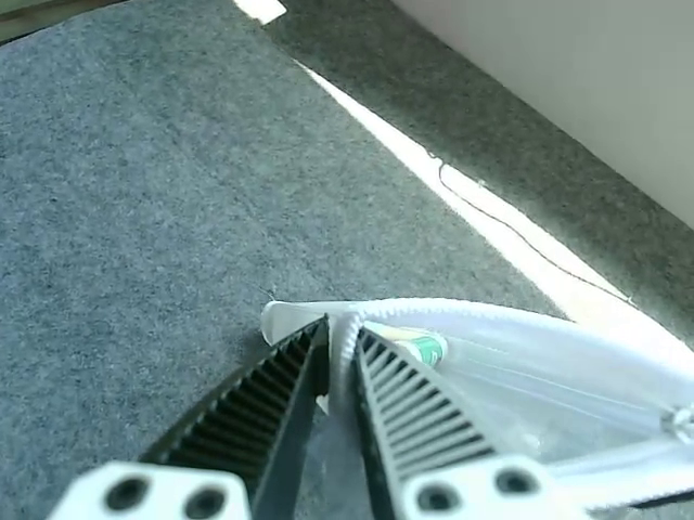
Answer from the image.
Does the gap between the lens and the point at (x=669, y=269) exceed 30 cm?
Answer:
Yes
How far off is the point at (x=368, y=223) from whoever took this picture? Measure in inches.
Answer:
14.8 in
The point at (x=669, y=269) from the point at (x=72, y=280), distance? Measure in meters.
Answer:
0.456 m
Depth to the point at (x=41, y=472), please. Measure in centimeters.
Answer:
25.3 cm
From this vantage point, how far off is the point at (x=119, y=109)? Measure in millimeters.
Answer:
384 mm
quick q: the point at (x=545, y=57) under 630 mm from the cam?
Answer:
Yes
